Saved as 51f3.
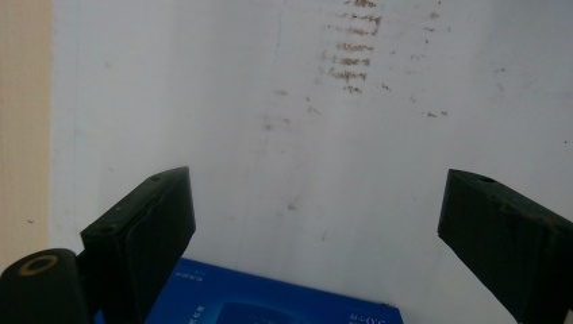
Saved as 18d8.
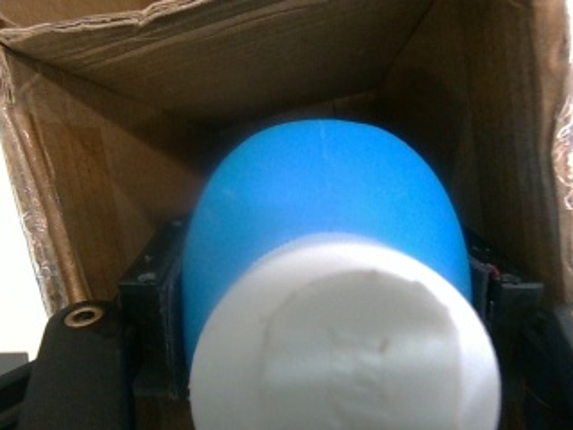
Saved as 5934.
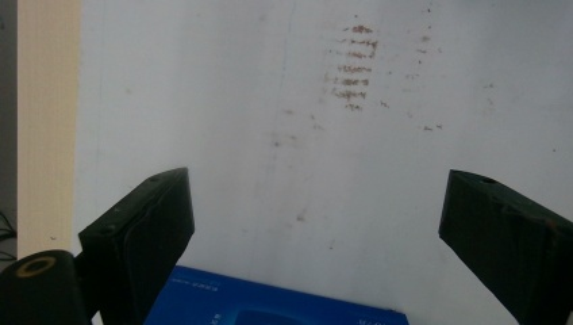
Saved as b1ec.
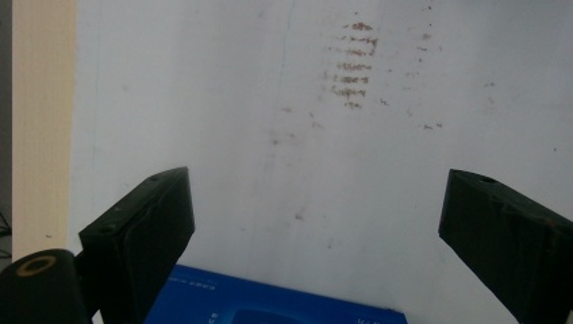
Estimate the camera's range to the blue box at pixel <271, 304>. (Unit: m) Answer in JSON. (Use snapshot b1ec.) {"estimate_m": 0.274}
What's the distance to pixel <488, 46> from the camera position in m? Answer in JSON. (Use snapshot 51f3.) {"estimate_m": 0.226}
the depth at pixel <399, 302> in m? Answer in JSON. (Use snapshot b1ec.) {"estimate_m": 0.290}
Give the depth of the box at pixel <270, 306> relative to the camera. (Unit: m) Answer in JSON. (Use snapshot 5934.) {"estimate_m": 0.275}
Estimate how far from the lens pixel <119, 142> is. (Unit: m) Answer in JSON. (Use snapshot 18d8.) {"estimate_m": 0.108}
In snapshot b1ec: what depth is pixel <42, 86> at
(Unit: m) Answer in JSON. {"estimate_m": 0.304}
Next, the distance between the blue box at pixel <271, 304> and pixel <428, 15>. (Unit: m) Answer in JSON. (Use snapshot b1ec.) {"estimate_m": 0.290}
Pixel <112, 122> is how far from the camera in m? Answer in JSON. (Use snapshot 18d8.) {"estimate_m": 0.105}
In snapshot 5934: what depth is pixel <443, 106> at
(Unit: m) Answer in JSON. {"estimate_m": 0.255}
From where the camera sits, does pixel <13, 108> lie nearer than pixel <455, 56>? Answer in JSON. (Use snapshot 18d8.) {"estimate": true}
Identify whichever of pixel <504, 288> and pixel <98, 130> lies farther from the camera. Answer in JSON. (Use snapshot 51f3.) {"estimate": "pixel <98, 130>"}
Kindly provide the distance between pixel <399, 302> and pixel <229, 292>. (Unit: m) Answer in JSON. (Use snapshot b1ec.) {"estimate_m": 0.168}
